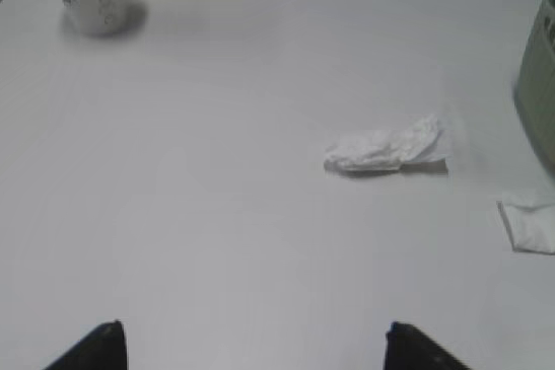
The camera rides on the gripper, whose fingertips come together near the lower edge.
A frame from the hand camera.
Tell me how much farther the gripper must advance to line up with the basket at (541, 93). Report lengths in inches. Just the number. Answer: 12.7
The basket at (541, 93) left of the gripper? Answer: nope
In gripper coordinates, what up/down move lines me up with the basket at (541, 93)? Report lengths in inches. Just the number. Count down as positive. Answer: -1.3
